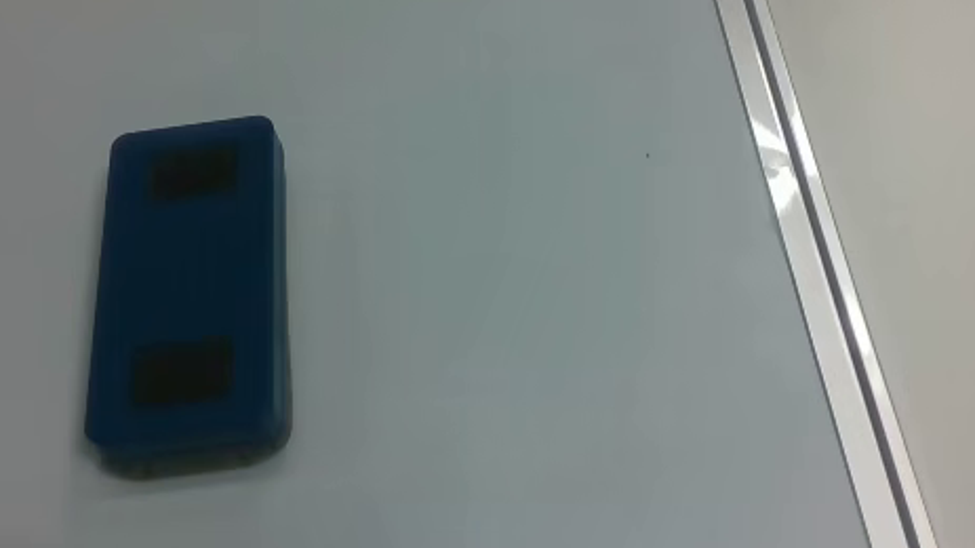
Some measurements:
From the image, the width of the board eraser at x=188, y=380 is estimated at 0.056 m.
